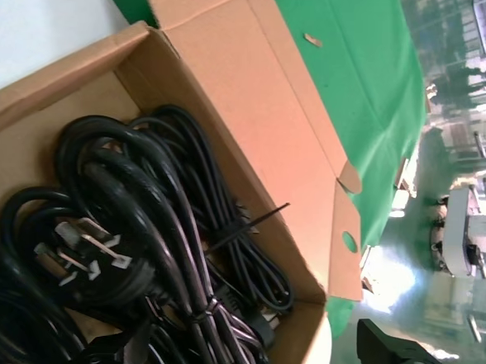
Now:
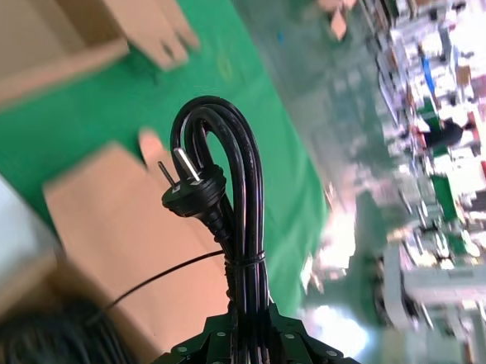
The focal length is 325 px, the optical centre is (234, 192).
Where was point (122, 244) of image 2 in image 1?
[223, 56]
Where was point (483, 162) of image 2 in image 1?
out of view
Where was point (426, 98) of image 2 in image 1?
out of view
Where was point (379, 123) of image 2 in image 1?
[464, 51]
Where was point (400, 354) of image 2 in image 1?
[447, 300]
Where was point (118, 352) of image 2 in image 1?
[218, 187]
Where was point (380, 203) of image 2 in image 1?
[448, 146]
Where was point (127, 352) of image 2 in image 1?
[228, 193]
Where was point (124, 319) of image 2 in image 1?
[228, 144]
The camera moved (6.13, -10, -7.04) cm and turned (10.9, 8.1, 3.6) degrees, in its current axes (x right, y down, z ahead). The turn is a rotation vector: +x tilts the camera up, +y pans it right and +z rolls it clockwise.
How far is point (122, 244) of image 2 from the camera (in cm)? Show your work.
In image 1: (223, 56)
Lens distortion: small
With the camera's turn undone = (223, 56) rotated by (-10.9, -8.1, -3.6) degrees = (172, 125)
Parallax in y = 125 - 244 = -119 px
Pixels from centre = 125 - 192 = -67 px
Depth = (focal length * move down - pixels from centre * move ahead) / parallax = (325 * (-10) - (-67) * (-7.04)) / (-119) = (-3250 - 471.68) / (-119) = -3721.68 / (-119) = 31.3 cm
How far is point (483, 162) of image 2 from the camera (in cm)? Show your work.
In image 1: out of view, so can't triangulate
Depth by eye ≈ 518.9 cm
